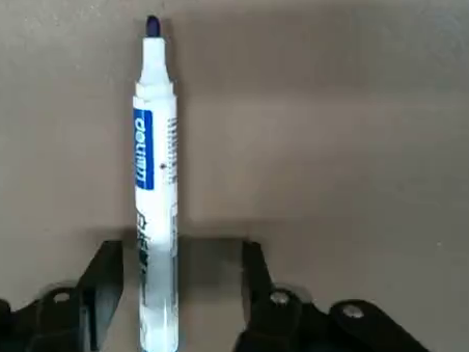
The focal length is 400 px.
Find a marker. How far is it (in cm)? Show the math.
Position in the image: (155, 101)
Edges: (135, 194), (177, 194)
Size in pixels = 177 - 135 = 42 px
Real size ≈ 1.4 cm
Distance from the camera = focal length · real size / size in pixels = 400 · 1.4 / 42 = 13.3 cm
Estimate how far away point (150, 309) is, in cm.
14.2
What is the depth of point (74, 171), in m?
0.154
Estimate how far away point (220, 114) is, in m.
0.145
